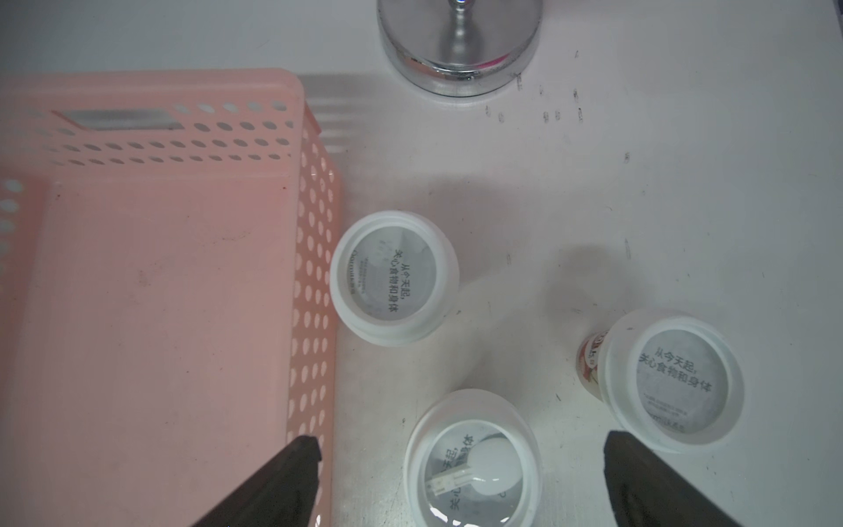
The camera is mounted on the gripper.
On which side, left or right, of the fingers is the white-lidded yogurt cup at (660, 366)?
Right.

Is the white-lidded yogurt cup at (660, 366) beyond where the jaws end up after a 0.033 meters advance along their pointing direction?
Yes.

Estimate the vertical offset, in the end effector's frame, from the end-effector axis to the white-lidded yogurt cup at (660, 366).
0.026 meters down.

